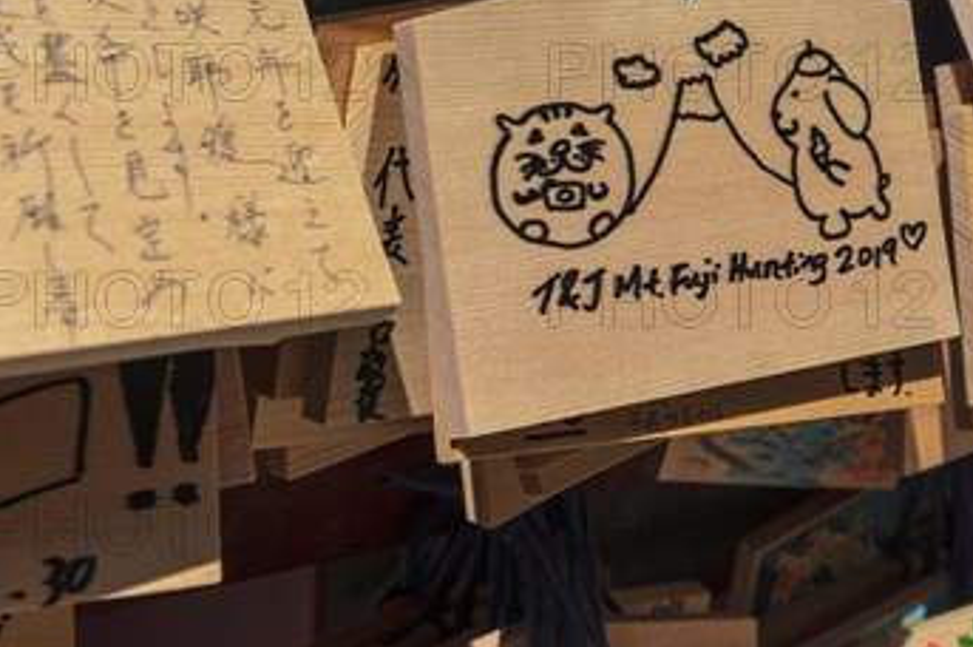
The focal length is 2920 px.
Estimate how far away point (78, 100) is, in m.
0.637
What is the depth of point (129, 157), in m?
0.638
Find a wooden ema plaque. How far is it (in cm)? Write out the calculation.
Location: (665, 191)
Opposite edges: (426, 225), (926, 151)
Size in pixels = √((926 − 426)² + (225 − 151)²) = 505 px
Actual size ≈ 12.4 cm
Distance from the camera = focal length × actual size / size in pixels = 2920 × 12.4 / 505 = 71.7 cm
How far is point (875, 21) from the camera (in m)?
0.761
